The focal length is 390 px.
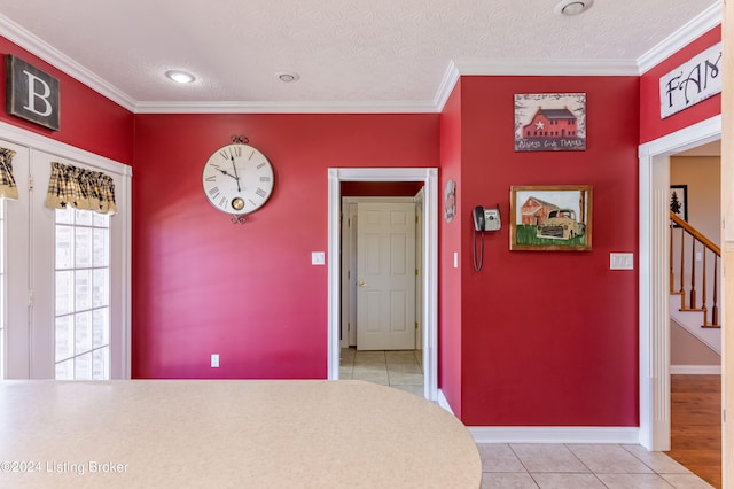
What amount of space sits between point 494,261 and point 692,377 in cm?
300

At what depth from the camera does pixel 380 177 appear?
3.29m

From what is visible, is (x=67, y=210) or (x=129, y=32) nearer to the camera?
(x=129, y=32)

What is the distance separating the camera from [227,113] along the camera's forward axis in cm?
323

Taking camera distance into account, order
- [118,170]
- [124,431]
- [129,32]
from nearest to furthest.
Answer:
1. [124,431]
2. [129,32]
3. [118,170]

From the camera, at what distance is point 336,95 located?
9.98 feet

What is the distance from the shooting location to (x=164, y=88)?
2902 mm

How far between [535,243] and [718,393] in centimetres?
259

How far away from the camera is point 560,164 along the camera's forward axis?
2.53m

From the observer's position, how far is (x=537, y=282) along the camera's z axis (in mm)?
2531

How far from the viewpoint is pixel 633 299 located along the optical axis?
255cm

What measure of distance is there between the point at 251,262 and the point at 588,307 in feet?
8.28

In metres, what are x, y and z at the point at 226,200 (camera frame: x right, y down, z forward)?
(-1.16, -0.37, 3.22)

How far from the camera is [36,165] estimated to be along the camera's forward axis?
2289mm

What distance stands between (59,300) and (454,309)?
2.61 meters

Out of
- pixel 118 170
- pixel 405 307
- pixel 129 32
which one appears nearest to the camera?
pixel 129 32

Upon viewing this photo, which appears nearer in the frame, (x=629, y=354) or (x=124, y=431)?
(x=124, y=431)

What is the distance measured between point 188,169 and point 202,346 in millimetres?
1474

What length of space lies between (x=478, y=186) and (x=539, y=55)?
87 centimetres

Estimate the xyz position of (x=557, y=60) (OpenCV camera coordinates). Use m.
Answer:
(1.21, -1.16, 2.46)

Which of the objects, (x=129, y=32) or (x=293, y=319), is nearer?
(x=129, y=32)

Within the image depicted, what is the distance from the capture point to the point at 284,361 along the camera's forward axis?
3242 millimetres

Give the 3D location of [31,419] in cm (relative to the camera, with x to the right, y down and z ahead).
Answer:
(-78, 41, 91)
